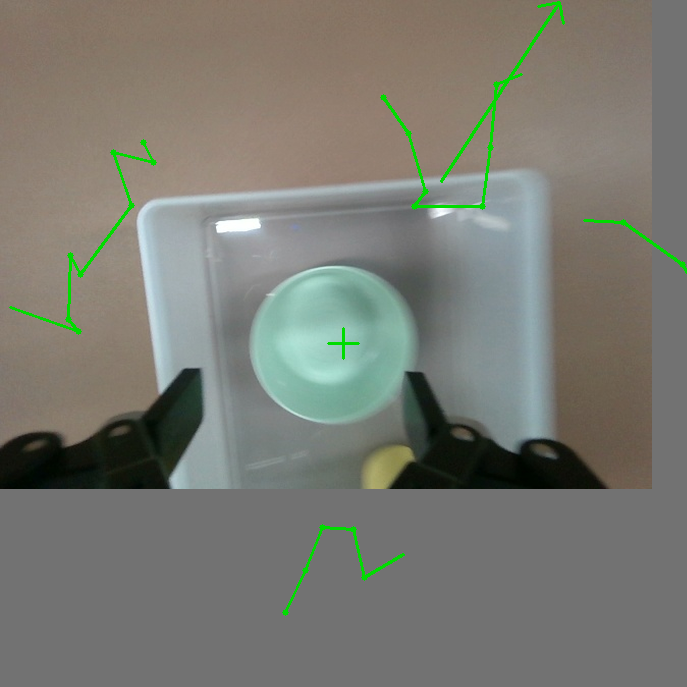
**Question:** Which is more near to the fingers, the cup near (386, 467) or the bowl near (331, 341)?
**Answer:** bowl

